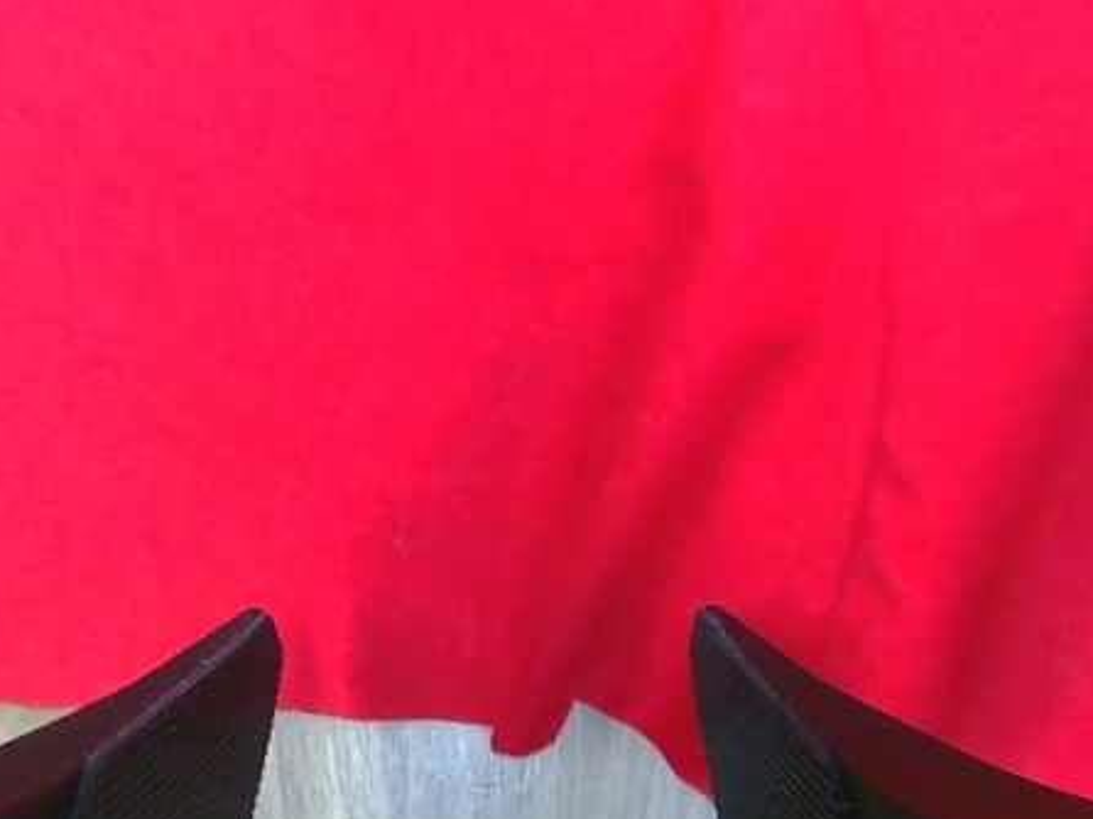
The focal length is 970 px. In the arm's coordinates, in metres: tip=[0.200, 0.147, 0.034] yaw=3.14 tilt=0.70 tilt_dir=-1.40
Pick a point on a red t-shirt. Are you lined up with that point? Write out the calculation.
Red t-shirt: at (479, 293)
Where the gripper would land if it went straight down: (495, 602)
Error right in the picture ~ -0.002 m
Error up in the picture ~ 0.052 m
Picture right, in the arm's axes = (cos(yaw), sin(yaw)) = (cos(3.14), sin(3.14)) = (-1.000, 0.002)
Picture up, in the arm's axes = (-sin(yaw), cos(yaw)) = (-0.002, -1.000)
Move = error right * picture right + error up * picture up = -0.002 * (-1.000, 0.002) + 0.052 * (-0.002, -1.000) = (0.002, -0.052) m
Target = tip + move = (0.200, 0.147) + (0.002, -0.052) = (0.202, 0.095) m
Distance to move = sqrt(0.002**2 + (-0.052)**2) = 0.052 m
Lined up (within 0.02 m)? 0.052 >= 0.02, so no
